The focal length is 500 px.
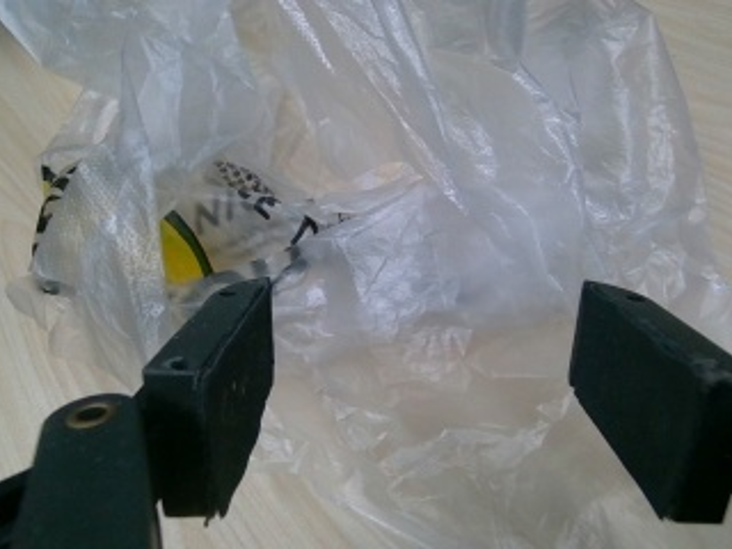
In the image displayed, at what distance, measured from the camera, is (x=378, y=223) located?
0.180m

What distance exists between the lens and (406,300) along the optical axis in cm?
17.8

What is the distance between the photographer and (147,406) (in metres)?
0.066

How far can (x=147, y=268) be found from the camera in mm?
149

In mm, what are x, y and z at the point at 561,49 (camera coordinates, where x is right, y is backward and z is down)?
(78, -196, -90)

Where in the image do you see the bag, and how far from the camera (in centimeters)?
(406, 250), 17.7 centimeters

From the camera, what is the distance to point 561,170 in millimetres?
171

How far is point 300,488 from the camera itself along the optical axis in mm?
169

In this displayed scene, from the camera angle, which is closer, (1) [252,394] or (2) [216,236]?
(1) [252,394]

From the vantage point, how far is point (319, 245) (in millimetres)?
185

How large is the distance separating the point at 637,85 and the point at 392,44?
0.310 feet

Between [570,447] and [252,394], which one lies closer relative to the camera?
[252,394]

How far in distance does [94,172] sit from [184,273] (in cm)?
7.0

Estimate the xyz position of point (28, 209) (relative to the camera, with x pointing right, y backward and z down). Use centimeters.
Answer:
(-18.6, -27.6, -3.6)

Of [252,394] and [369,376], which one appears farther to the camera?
[369,376]

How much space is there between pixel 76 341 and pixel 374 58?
0.463 ft

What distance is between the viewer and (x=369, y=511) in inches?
6.35

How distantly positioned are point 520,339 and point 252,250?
118mm
